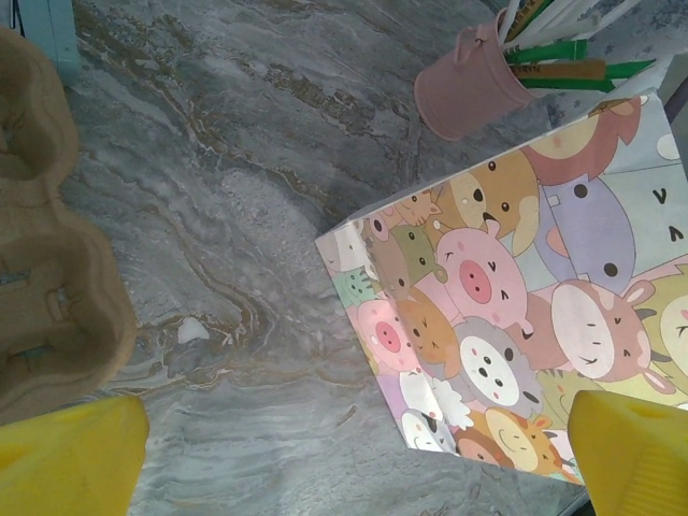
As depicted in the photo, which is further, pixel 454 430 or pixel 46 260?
pixel 454 430

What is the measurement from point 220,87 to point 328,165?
113mm

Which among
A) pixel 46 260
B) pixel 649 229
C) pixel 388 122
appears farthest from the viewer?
pixel 388 122

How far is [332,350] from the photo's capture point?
0.36m

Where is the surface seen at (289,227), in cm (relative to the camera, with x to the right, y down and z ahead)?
(-5.1, -2.7, 36.0)

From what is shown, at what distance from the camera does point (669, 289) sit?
17.1cm

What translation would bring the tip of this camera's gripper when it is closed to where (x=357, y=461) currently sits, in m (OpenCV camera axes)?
(0.005, 0.136, 0.261)

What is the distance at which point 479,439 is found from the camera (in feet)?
1.00

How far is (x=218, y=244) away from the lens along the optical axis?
32.2 cm

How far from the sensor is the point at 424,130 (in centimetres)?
48.3

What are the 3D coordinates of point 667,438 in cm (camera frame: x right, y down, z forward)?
(5.1, 2.9, 6.8)

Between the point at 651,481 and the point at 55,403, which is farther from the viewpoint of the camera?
the point at 55,403

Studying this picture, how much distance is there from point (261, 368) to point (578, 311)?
22.2 centimetres

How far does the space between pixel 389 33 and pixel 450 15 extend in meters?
0.14

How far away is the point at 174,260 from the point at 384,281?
153 mm

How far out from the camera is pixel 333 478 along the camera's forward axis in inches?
13.32

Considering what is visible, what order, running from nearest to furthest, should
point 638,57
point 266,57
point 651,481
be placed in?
point 651,481, point 266,57, point 638,57

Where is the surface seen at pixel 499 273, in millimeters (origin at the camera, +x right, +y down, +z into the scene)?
(83, 8, 232)

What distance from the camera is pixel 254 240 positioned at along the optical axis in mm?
339

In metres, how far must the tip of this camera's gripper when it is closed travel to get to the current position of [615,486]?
0.05

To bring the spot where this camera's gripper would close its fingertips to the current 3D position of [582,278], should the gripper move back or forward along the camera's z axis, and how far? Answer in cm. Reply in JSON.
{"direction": "forward", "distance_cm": 10.4}

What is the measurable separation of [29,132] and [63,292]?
0.10 metres

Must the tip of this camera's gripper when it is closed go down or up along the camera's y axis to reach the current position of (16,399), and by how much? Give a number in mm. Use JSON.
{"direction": "down", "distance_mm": 34}

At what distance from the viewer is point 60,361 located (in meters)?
0.23

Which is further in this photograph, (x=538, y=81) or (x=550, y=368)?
(x=538, y=81)

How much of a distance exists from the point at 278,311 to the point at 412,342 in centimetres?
10.8

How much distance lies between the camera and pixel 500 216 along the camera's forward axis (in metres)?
0.22
